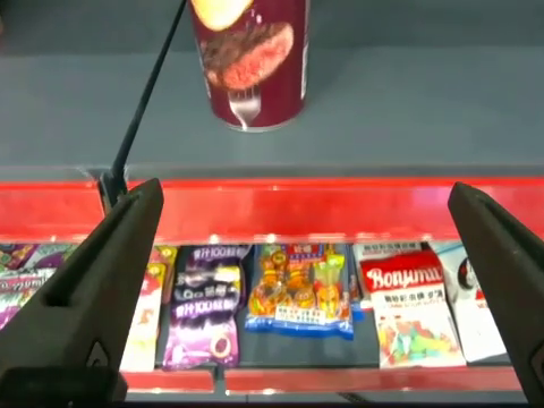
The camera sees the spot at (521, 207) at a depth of 8 inches.
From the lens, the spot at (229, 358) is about 20 inches away.
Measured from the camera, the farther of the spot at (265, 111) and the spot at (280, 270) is the spot at (280, 270).
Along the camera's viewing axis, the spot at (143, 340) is 21 inches out.
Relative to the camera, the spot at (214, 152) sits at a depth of 8 inches.
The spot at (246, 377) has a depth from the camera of 21 inches.
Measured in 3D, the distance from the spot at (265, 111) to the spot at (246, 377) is 17 inches.
